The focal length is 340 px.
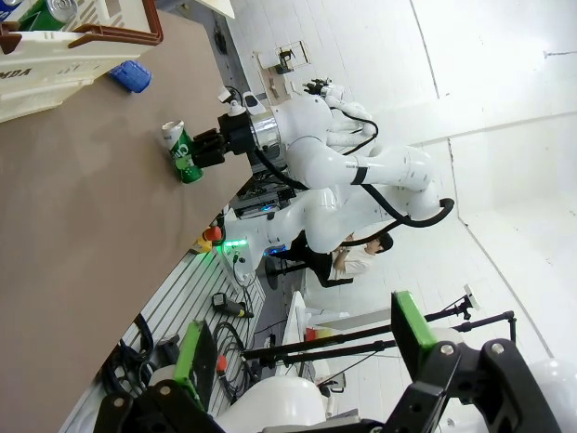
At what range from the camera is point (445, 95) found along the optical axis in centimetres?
378.0

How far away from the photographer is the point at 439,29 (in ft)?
11.349

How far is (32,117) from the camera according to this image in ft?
1.148

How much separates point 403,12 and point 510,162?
2.444m

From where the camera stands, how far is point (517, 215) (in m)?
3.827

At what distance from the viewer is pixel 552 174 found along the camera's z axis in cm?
374.6

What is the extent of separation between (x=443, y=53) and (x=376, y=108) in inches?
45.70

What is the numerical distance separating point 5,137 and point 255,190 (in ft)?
9.488

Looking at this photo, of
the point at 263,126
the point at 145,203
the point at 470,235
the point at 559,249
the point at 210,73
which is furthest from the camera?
the point at 470,235

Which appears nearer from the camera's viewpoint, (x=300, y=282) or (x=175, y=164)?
(x=175, y=164)

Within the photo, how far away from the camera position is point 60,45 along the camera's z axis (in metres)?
0.206

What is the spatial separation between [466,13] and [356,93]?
1873 millimetres

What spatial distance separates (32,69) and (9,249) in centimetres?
20.7

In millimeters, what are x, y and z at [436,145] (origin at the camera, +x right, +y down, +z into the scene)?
(1939, -943, 4068)

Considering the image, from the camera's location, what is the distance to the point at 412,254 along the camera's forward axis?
13.357 ft

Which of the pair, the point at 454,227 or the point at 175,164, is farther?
the point at 454,227

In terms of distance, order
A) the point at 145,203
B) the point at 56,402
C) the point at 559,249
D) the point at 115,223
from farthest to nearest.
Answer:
the point at 559,249
the point at 145,203
the point at 115,223
the point at 56,402

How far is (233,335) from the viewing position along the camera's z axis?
3.363ft

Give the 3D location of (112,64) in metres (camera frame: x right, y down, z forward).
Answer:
(-0.215, -0.188, 0.345)

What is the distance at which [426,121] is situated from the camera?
13.025 feet

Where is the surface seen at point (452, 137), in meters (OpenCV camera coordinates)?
(2.140, -1.040, 3.975)

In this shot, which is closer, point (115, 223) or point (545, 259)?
point (115, 223)

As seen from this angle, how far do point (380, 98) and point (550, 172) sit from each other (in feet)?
8.934
